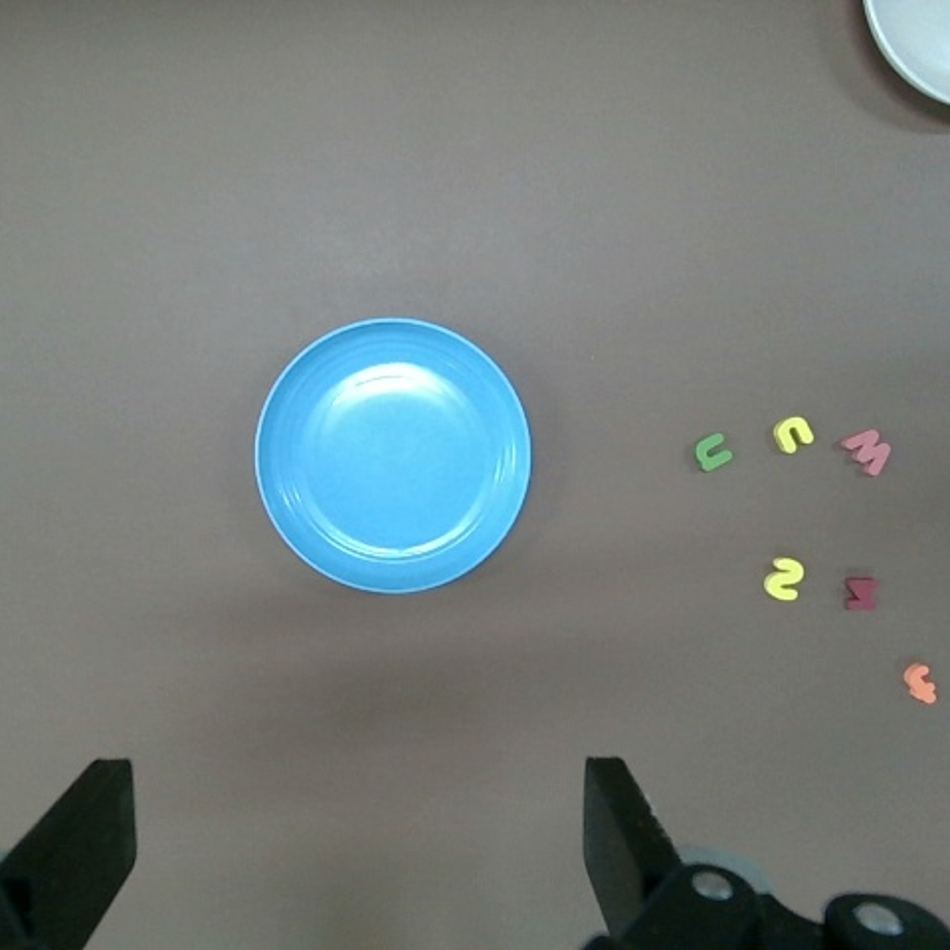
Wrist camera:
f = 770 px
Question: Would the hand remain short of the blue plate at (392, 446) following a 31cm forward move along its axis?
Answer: Yes

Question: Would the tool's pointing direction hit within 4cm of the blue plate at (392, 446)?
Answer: No

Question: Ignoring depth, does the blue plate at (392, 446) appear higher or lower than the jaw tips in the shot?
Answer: Higher

